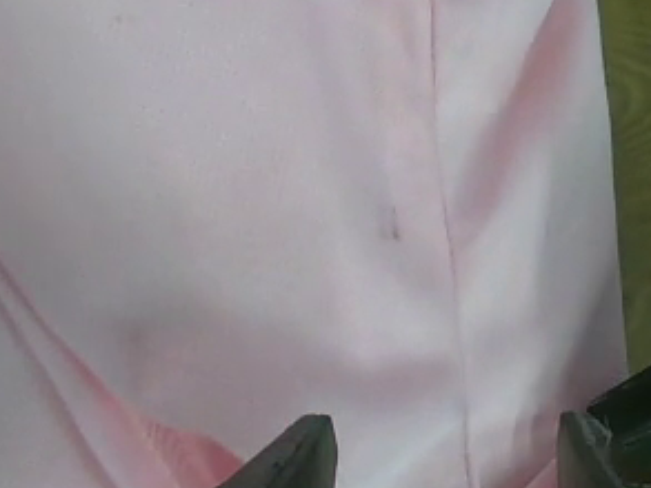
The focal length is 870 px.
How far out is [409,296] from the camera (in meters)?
0.208

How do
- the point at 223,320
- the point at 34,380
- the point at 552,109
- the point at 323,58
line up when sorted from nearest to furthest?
the point at 34,380, the point at 223,320, the point at 323,58, the point at 552,109

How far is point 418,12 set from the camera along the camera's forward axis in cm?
21.5

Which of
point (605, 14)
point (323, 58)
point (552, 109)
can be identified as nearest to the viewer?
point (323, 58)

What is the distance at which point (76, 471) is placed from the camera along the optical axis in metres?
0.164

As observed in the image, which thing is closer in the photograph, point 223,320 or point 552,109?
point 223,320

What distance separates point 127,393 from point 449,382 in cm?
8.2

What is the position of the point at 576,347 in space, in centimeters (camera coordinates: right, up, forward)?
(7.3, -2.9, 24.6)

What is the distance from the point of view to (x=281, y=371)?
0.188m

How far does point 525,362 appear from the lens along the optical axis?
23.3 cm

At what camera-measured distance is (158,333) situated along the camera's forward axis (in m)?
0.173

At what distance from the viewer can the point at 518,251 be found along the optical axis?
0.229m

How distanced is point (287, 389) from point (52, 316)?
0.051 metres

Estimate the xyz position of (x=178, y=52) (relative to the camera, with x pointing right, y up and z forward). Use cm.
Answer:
(-2.8, 3.8, 18.1)

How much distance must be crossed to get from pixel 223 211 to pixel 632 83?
174 millimetres

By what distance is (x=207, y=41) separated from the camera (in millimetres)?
185

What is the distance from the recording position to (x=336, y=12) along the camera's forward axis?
0.204 meters

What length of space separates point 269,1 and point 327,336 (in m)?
0.073

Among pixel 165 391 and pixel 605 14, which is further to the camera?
pixel 605 14

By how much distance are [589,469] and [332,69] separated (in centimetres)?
11.9

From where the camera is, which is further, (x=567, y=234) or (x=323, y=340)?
(x=567, y=234)

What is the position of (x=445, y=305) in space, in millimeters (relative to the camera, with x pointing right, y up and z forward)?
(30, -15, 215)

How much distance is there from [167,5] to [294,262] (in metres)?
0.057
